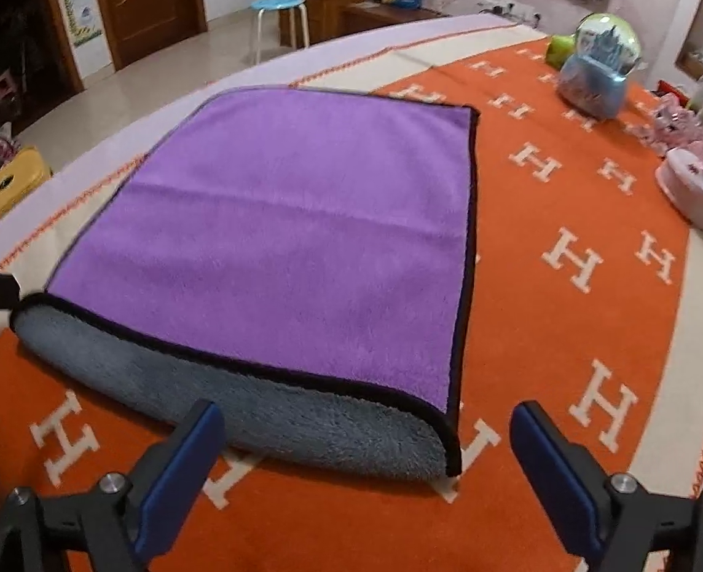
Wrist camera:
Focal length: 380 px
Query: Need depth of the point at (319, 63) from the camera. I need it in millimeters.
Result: 425 mm
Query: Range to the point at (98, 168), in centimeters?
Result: 30 cm
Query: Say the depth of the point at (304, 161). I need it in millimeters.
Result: 291 mm
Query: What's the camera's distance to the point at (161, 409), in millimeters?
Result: 169 mm
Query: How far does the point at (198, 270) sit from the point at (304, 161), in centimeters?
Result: 13 cm
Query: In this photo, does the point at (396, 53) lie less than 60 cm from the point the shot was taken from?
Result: yes
